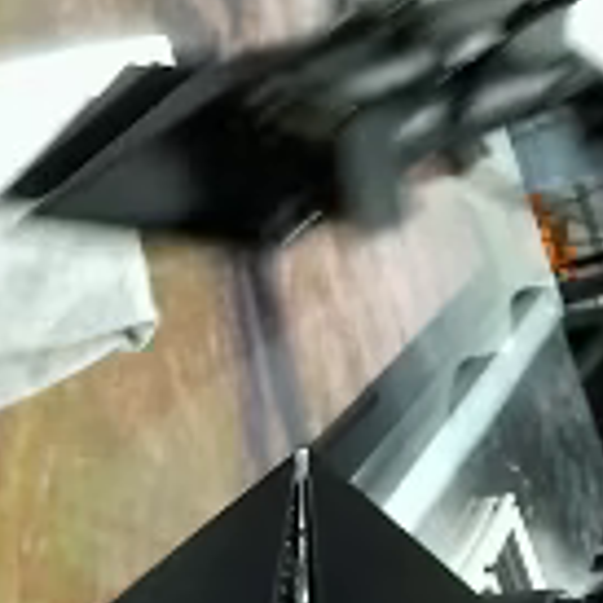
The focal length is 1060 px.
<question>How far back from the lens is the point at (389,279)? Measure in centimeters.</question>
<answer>86 centimeters</answer>
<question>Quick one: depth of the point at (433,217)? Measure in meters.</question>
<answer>0.96 meters</answer>
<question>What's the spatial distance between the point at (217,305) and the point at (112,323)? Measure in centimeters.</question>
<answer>11 centimeters</answer>
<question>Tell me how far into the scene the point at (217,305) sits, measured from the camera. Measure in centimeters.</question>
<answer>64 centimeters</answer>
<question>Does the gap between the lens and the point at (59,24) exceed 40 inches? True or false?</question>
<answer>false</answer>
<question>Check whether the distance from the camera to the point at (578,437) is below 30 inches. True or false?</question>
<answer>false</answer>
